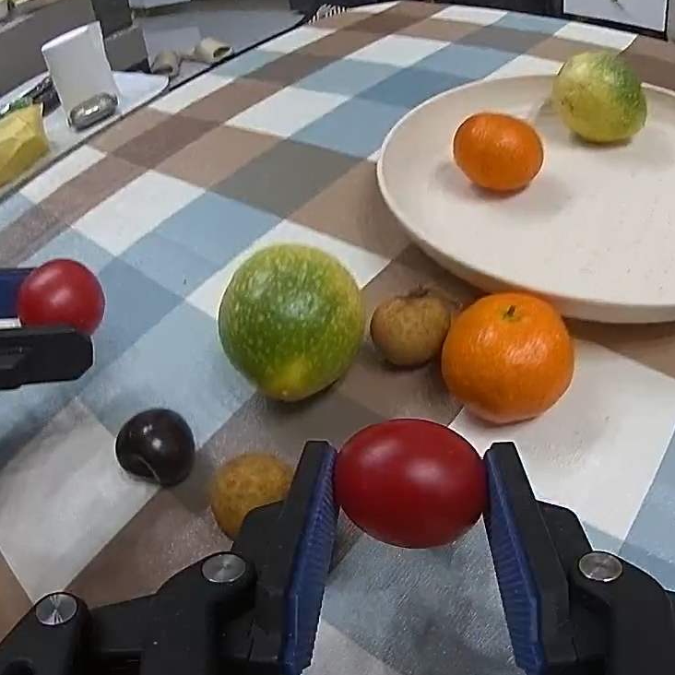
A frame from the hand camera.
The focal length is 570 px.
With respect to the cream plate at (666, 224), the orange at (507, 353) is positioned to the left in the frame.
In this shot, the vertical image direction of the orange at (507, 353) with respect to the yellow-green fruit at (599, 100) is down.
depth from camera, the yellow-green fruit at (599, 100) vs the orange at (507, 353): farther
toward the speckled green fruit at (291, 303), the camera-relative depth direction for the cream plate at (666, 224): closer
